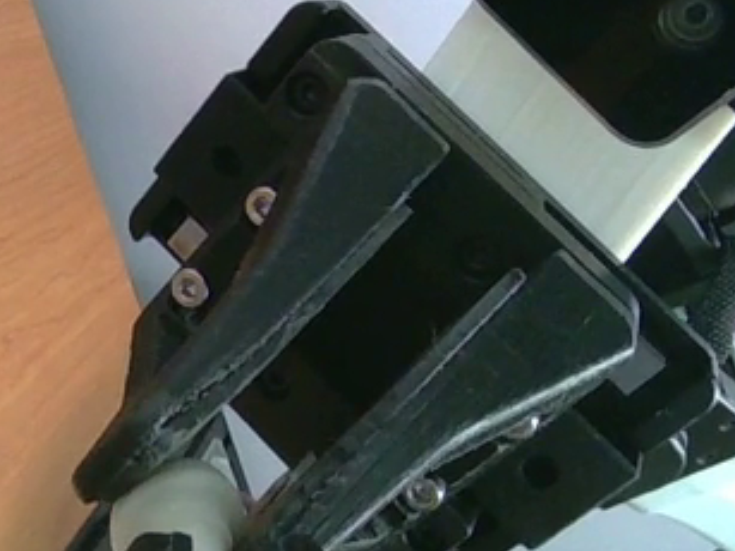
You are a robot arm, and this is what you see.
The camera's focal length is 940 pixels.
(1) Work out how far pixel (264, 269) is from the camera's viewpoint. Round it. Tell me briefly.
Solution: 12 centimetres.
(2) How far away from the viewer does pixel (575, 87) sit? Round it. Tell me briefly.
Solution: Maybe 15 centimetres.
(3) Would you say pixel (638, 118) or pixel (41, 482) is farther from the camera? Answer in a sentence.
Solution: Pixel (41, 482) is farther.
